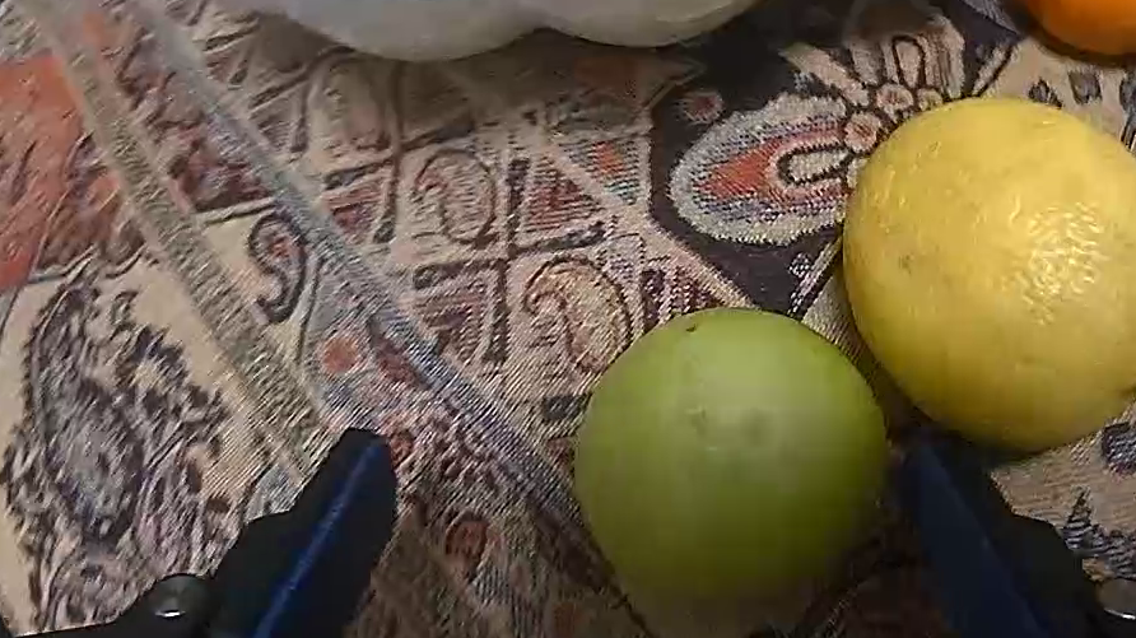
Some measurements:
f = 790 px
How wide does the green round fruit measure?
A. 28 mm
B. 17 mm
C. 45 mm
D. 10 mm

C

